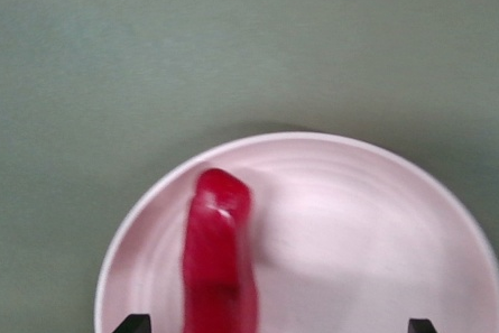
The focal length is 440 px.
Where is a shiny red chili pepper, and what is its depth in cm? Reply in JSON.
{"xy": [216, 303], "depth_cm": 19.0}
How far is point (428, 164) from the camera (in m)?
0.223
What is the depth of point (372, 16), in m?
0.212
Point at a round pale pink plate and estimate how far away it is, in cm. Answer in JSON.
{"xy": [394, 241], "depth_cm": 22.3}
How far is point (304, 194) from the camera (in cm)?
22.1
